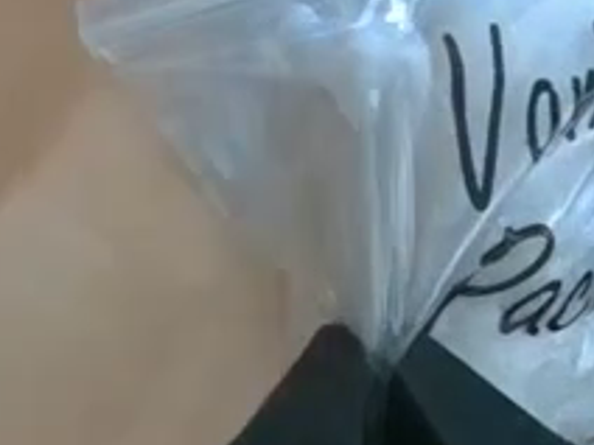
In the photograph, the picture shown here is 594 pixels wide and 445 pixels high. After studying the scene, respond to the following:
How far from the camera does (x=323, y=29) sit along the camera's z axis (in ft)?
0.351

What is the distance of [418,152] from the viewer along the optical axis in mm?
106

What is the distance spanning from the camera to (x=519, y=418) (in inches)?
3.11

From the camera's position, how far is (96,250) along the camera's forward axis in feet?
0.599

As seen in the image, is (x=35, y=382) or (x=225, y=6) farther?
(x=35, y=382)

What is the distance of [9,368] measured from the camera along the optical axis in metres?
0.165

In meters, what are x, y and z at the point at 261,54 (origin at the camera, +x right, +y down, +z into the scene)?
(-0.004, -0.020, 0.107)

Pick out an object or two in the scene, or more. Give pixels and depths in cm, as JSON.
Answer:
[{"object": "crinkled vanity pack", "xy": [486, 219], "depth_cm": 11.0}]

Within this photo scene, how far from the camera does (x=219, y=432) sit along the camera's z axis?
7.23 inches

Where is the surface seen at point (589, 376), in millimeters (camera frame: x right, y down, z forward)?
(39, 21, 122)

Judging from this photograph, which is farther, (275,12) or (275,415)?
(275,12)

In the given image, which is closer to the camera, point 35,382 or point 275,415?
point 275,415

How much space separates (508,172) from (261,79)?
0.032 meters

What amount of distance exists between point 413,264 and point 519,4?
36mm

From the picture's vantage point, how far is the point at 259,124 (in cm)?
10.7

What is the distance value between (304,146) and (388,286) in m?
0.019

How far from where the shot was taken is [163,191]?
0.644 ft

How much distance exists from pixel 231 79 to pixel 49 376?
8.5cm
